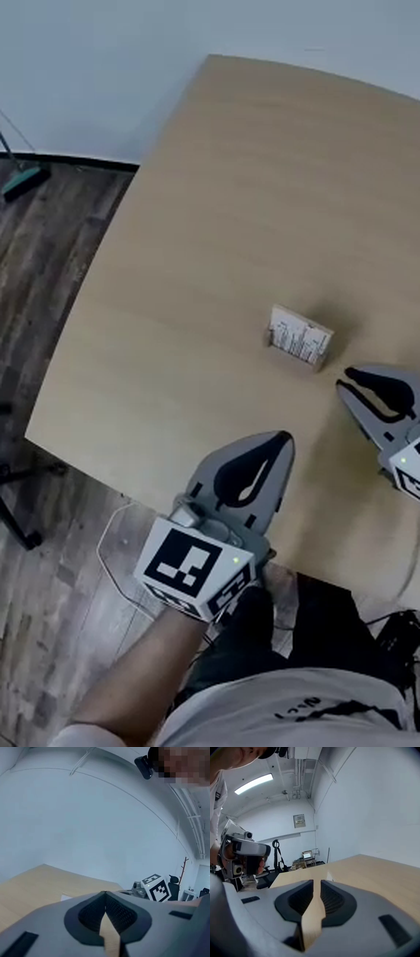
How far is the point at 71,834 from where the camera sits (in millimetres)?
768

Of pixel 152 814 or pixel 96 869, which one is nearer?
pixel 96 869

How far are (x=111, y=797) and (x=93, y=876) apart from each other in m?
1.084

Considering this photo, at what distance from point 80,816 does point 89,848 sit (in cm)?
39.9

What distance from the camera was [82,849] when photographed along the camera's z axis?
80.9cm

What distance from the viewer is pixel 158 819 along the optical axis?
1.147m

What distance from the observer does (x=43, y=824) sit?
0.662 meters

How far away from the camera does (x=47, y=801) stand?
0.646 meters

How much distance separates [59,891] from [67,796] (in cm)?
102.0

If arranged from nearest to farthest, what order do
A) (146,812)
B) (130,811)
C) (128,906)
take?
(128,906), (130,811), (146,812)

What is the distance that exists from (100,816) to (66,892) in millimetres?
857

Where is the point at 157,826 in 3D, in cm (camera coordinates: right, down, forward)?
(96.7, -49.1, 113.6)

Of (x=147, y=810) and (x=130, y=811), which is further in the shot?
(x=147, y=810)

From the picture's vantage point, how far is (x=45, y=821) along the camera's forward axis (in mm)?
667

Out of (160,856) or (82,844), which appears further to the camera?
(160,856)

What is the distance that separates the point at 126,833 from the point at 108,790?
67.0 centimetres

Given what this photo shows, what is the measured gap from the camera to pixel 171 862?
136.4 centimetres

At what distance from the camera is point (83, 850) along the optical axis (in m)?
0.814

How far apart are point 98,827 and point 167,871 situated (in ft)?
5.830

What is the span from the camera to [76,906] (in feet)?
0.193

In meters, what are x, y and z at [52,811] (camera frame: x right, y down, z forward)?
(-0.615, -0.492, 0.681)

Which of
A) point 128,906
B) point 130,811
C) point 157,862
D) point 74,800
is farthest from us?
point 157,862

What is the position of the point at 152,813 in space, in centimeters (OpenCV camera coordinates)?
(84.4, -70.0, 108.9)
